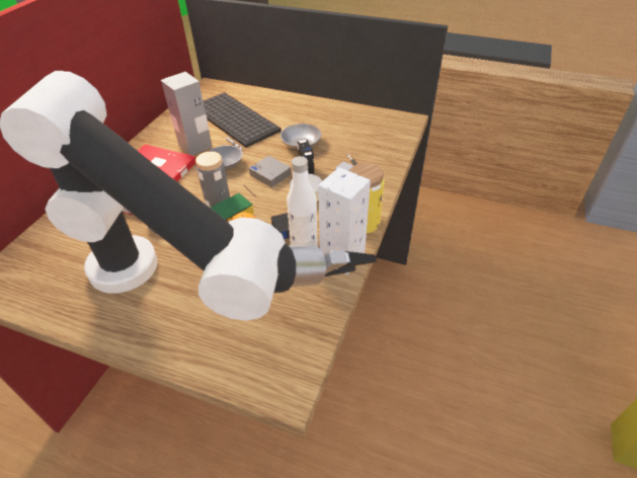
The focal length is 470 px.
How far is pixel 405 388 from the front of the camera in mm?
1541

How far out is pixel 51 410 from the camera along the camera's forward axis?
1.40 meters

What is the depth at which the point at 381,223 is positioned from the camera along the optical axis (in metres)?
1.10

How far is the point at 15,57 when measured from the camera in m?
1.03

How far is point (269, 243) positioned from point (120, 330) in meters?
0.40

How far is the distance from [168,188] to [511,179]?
176.6cm

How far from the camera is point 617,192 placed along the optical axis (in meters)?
1.94

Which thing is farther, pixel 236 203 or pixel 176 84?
pixel 176 84

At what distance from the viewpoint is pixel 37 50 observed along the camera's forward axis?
3.543 ft

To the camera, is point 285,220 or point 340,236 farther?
point 285,220

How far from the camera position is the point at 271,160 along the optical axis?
48.94 inches

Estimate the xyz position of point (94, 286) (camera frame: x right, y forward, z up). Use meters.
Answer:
(-0.462, 0.964, -0.097)

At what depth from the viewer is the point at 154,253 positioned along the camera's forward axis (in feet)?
3.29

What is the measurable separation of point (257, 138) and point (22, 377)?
3.006 feet

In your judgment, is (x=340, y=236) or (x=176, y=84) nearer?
(x=340, y=236)

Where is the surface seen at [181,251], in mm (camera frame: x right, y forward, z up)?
(-209, 714, -19)

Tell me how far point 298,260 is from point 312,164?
499 mm

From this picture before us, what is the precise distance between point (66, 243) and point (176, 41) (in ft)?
2.69

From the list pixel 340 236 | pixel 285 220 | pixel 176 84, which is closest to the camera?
pixel 340 236

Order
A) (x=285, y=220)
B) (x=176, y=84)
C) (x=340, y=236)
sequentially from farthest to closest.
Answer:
(x=176, y=84) → (x=285, y=220) → (x=340, y=236)

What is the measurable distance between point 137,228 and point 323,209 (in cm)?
48.1

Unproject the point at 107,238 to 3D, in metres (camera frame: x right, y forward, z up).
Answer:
(-0.404, 0.896, 0.001)

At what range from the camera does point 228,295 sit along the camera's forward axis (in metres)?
0.68
